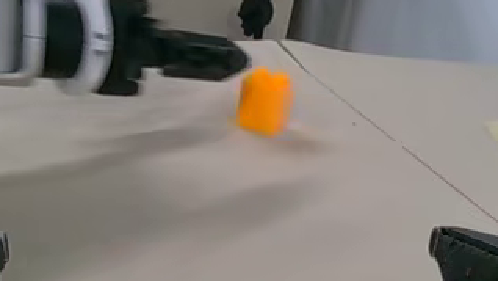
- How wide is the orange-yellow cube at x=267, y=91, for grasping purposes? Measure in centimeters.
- 3.8 cm
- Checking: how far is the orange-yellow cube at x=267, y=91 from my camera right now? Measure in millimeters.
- 444 mm
